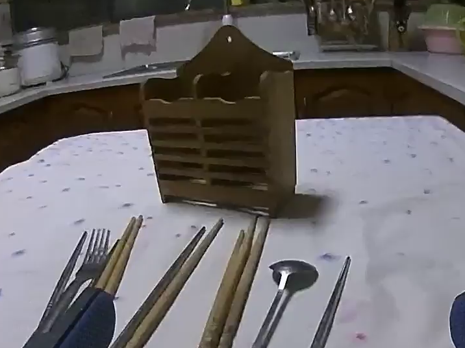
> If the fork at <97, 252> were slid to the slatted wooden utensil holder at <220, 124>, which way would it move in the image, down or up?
up
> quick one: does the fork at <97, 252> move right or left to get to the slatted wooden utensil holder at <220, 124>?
right
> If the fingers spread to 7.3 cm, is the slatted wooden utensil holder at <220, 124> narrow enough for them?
no
